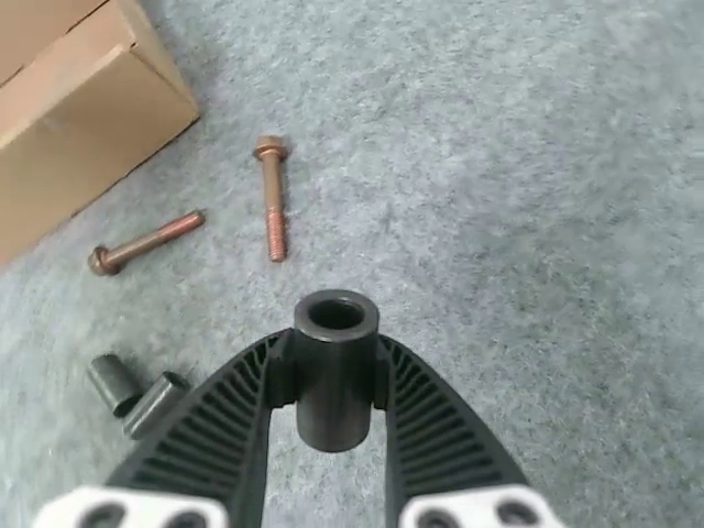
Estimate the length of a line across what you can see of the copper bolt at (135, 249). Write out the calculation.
Real span ~ 7.2 cm
Edges: (89, 266), (202, 225)
Span in the image = sqrt((202 - 89)**2 + (266 - 225)**2) = 120 px
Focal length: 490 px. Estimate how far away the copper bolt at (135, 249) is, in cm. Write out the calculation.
Depth = focal length * real span / span in the image = 490 * 7.2 / 120 = 29.4 cm
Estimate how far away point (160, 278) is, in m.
0.299
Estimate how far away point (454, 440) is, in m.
0.091
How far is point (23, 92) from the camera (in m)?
0.414
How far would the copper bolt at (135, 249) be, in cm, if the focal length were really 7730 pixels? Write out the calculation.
Depth = focal length * real span / span in the image = 7730 * 7.2 / 120 = 463.8 cm
